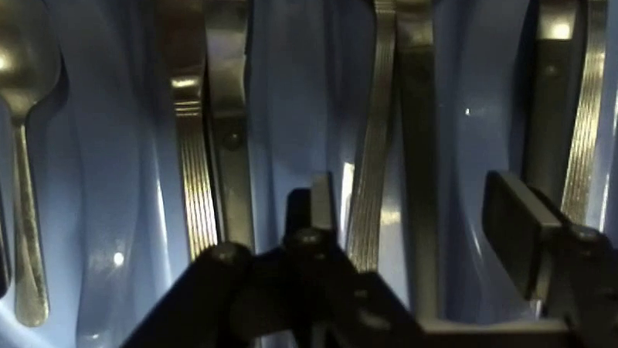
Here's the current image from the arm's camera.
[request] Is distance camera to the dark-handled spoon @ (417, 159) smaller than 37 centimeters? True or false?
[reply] true
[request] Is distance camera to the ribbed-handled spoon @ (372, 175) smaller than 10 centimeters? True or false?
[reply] false
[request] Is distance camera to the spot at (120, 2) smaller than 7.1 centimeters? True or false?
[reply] false
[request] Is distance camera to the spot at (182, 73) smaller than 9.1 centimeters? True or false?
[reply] false
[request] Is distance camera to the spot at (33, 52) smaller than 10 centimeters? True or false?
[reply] false
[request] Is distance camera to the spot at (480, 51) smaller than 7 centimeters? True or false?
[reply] false
